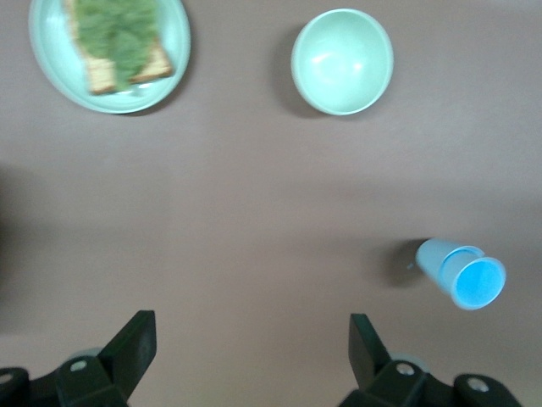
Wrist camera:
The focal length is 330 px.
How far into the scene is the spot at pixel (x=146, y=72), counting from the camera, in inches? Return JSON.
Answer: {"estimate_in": 17.7}
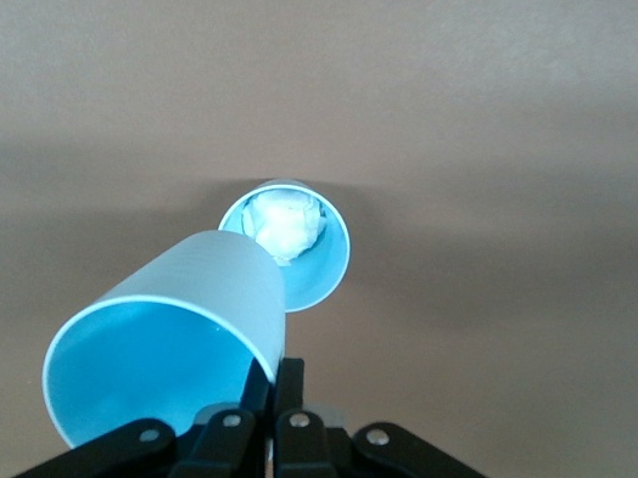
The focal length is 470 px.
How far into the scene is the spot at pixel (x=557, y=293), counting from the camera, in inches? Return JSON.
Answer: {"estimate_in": 14.8}
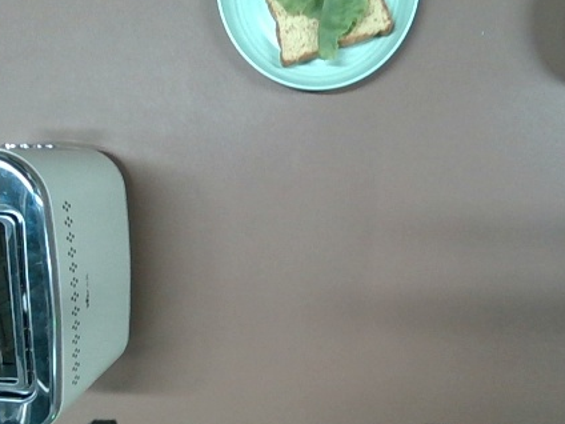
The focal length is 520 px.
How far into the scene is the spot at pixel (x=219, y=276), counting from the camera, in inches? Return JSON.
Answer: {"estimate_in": 23.2}
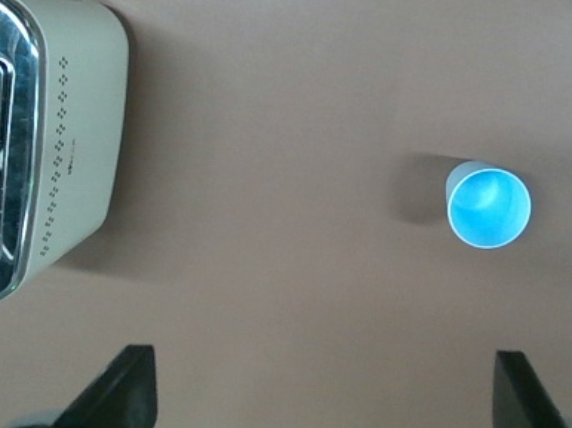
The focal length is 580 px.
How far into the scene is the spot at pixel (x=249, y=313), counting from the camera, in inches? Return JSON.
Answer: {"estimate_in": 26.3}
